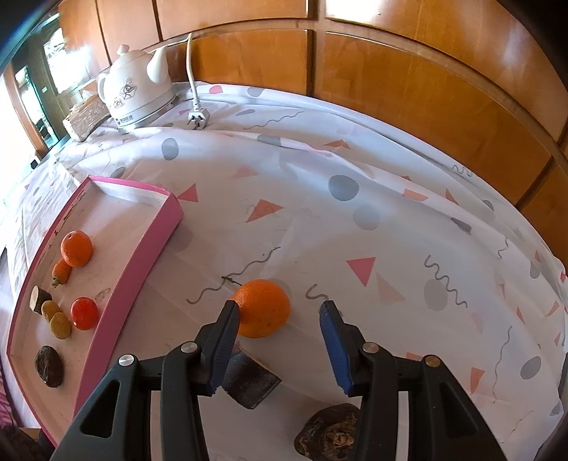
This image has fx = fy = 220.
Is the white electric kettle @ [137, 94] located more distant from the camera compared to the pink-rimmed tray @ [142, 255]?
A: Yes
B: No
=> A
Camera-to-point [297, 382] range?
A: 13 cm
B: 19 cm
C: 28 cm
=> A
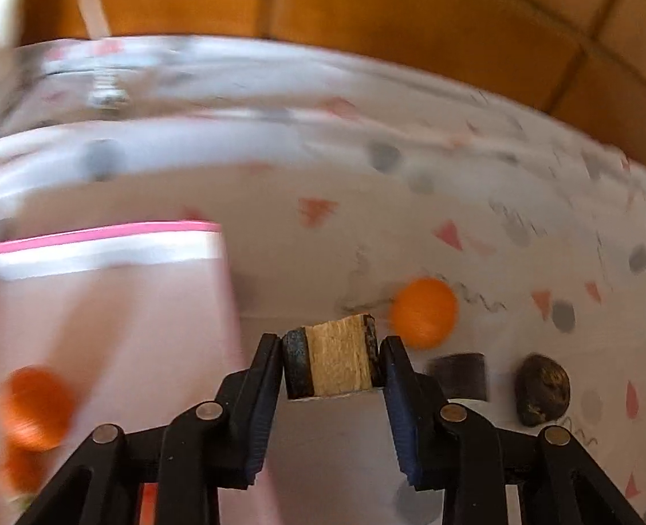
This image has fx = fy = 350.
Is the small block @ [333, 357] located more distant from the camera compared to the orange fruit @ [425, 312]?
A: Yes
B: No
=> B
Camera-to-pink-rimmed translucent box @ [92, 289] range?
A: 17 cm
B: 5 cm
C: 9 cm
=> A
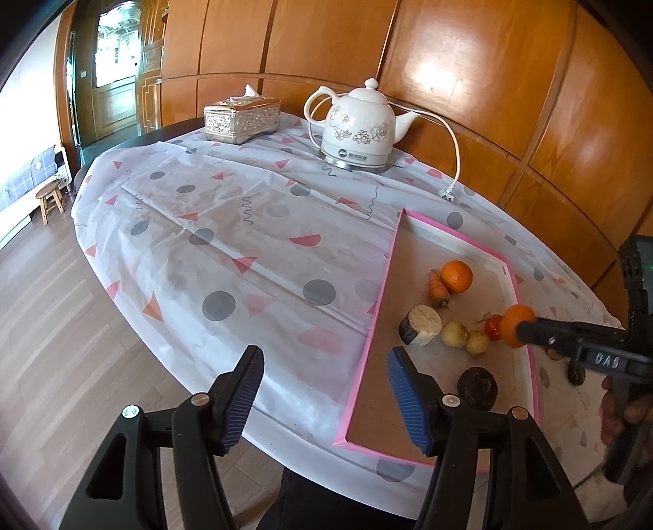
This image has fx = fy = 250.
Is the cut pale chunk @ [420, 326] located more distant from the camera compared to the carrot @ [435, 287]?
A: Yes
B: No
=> B
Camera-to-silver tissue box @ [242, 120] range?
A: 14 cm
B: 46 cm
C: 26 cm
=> B
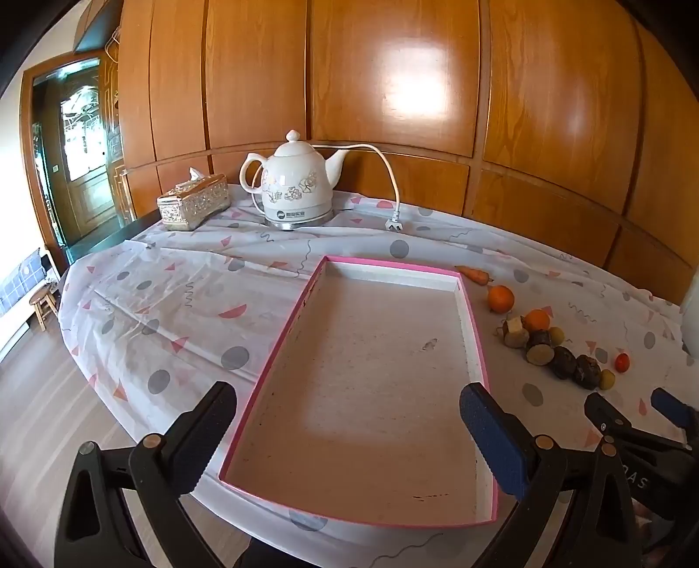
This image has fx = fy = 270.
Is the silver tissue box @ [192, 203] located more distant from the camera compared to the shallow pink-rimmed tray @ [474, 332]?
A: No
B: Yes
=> B
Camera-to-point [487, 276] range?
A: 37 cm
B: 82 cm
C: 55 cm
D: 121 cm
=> A
